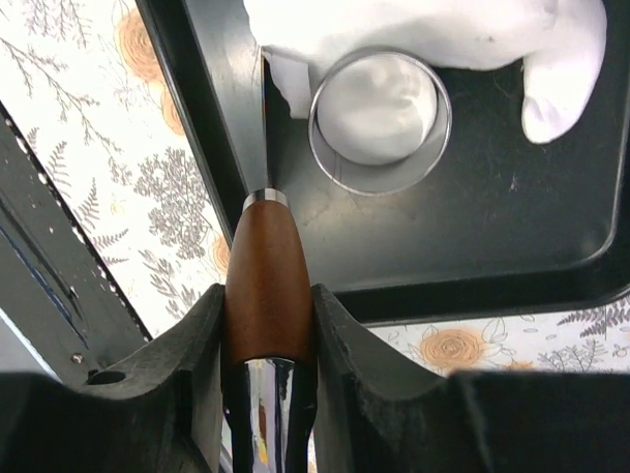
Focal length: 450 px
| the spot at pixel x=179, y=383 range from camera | 6.9 cm |
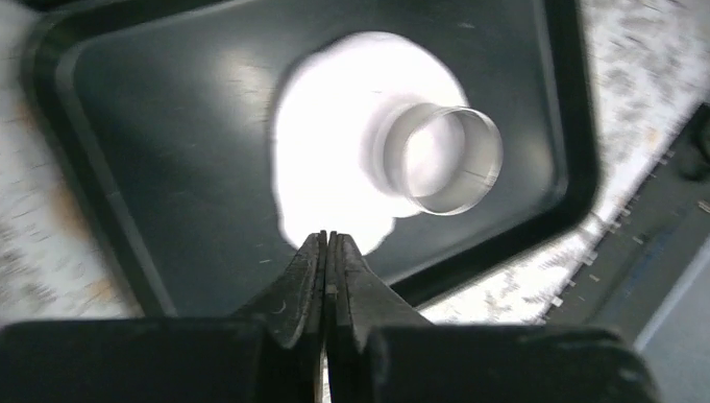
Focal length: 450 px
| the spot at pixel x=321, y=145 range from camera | 28.1 cm |
